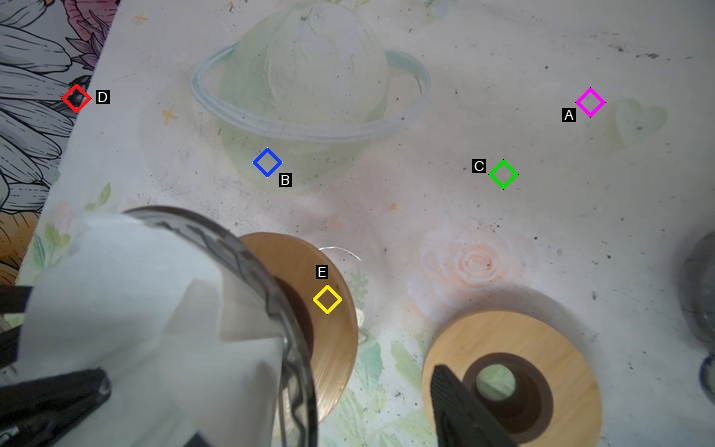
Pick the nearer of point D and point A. point A
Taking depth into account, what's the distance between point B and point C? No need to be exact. 23 cm
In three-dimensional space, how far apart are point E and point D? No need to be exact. 54 cm
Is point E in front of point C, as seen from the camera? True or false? true
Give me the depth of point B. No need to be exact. 27 cm
